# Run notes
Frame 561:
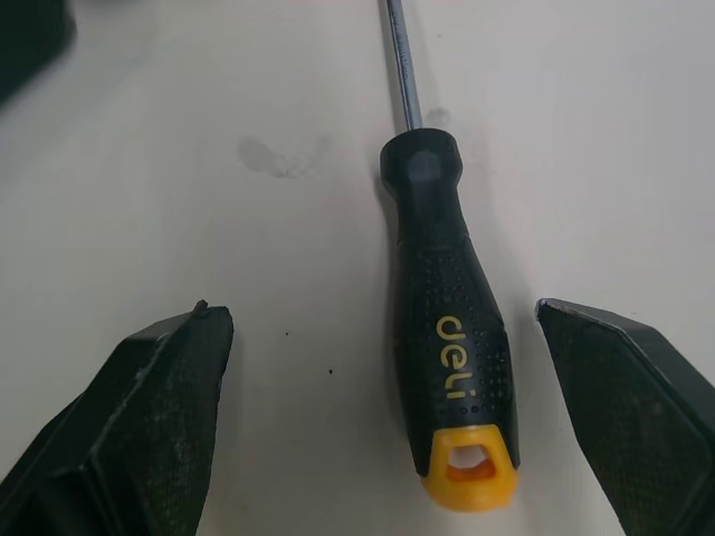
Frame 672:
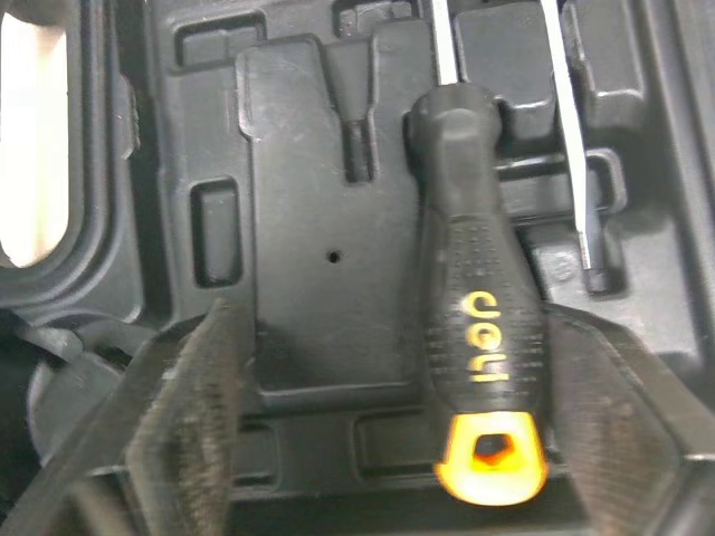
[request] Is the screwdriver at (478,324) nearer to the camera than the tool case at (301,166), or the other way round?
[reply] the screwdriver
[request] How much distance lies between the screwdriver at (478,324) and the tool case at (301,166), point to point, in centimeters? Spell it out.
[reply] six centimetres
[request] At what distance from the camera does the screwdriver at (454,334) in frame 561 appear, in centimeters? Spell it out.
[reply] nine centimetres
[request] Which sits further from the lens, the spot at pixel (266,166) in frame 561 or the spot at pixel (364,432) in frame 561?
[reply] the spot at pixel (266,166) in frame 561
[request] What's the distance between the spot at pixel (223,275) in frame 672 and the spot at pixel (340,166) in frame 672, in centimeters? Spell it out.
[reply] four centimetres
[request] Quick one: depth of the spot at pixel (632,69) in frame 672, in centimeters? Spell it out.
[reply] ten centimetres
